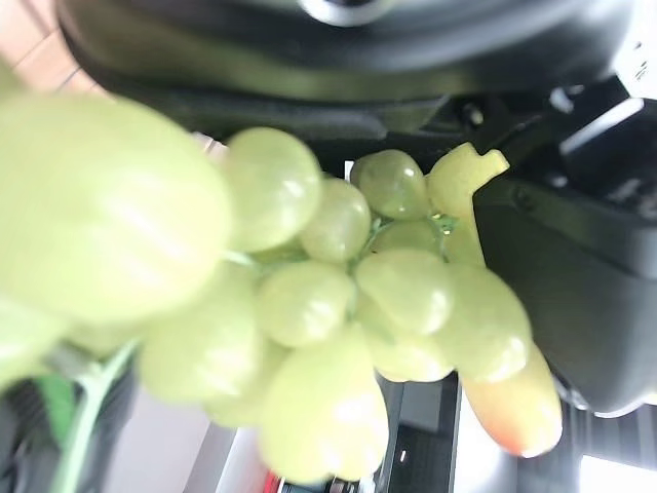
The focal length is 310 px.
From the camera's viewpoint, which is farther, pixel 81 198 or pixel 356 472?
pixel 356 472

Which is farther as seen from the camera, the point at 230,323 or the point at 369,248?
the point at 369,248

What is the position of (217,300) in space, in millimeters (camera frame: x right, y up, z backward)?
(-26, -9, -64)

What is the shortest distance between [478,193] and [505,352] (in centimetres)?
3.6

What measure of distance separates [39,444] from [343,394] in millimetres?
78

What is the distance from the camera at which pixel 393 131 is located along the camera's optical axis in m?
0.07

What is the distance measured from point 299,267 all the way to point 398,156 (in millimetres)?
39

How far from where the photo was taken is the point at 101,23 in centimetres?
4.5

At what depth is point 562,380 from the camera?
0.07 metres

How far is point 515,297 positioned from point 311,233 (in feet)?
0.17

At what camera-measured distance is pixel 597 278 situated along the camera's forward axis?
59 millimetres

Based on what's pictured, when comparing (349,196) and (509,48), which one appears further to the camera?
(349,196)

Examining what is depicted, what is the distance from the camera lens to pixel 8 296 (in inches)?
1.60

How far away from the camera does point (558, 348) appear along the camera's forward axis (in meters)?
0.07

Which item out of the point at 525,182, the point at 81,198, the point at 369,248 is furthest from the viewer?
the point at 369,248

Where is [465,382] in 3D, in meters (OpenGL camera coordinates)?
(0.029, -0.030, -0.075)

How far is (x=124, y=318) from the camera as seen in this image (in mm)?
53

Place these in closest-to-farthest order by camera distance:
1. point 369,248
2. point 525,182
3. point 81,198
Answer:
point 81,198
point 525,182
point 369,248

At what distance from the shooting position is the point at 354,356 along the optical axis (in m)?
0.07

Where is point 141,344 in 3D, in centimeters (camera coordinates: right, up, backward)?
(-3.9, -1.7, -6.0)

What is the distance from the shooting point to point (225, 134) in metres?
0.06

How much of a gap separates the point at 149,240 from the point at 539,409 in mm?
90
